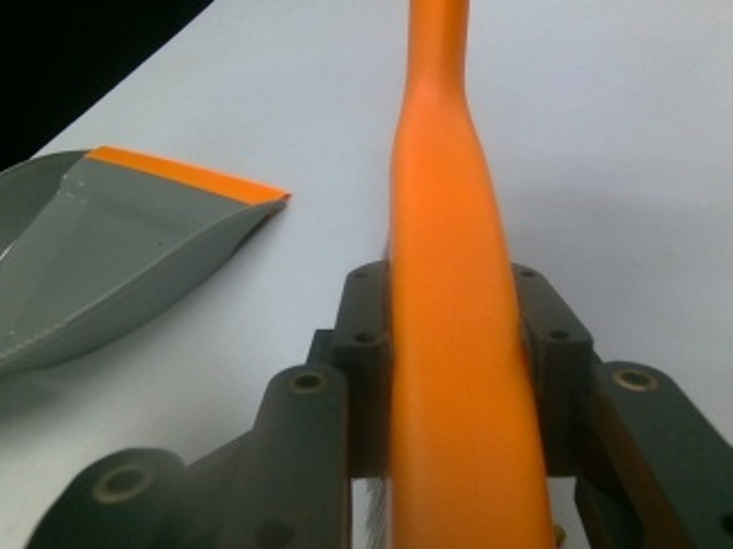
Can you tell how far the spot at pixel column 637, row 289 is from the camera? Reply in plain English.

Measured from the camera, the spot at pixel column 637, row 289 is 13.9 centimeters away.

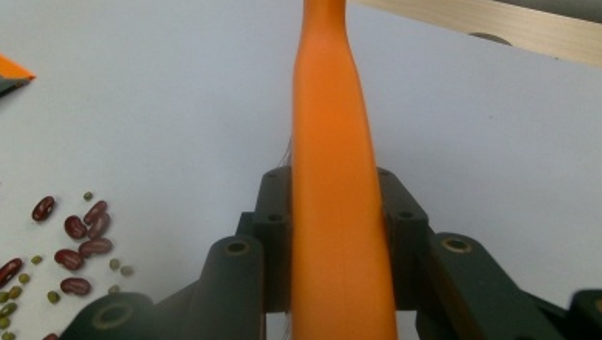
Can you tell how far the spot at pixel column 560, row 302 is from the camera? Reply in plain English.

Measured from the camera, the spot at pixel column 560, row 302 is 14.7 centimeters away.

